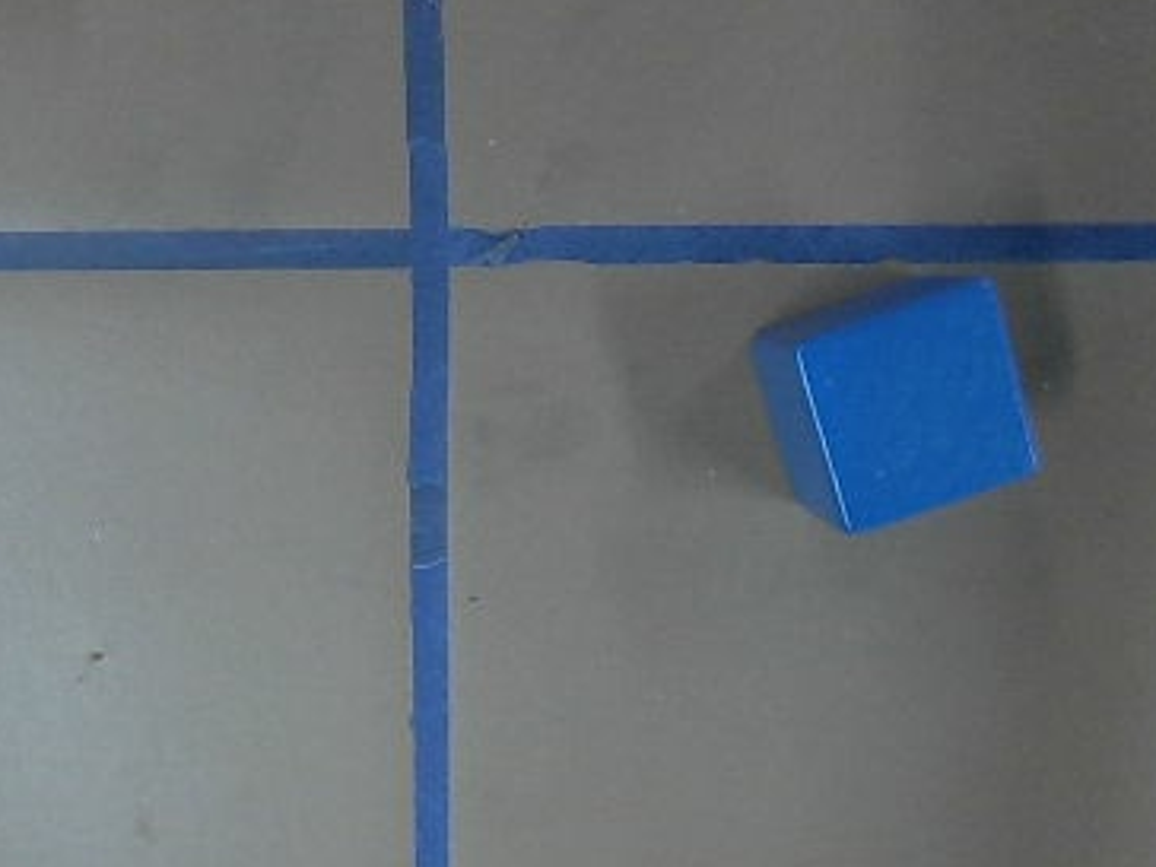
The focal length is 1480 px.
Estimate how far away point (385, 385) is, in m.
0.397
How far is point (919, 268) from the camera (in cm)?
39.2
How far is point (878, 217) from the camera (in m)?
0.389
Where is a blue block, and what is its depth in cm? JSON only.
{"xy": [893, 389], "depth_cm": 34.9}
